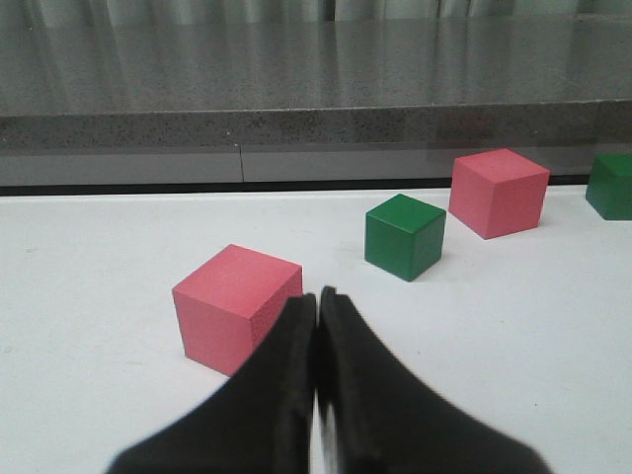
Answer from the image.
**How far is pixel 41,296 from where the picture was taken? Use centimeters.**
approx. 40.9 centimeters

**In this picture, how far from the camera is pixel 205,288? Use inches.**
approx. 12.3 inches

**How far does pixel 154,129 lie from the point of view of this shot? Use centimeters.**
approx. 52.3 centimeters

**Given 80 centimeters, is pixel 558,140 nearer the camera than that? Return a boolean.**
true

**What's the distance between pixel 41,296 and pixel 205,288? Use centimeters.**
approx. 18.7 centimeters

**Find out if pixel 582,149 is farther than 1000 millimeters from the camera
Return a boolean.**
false

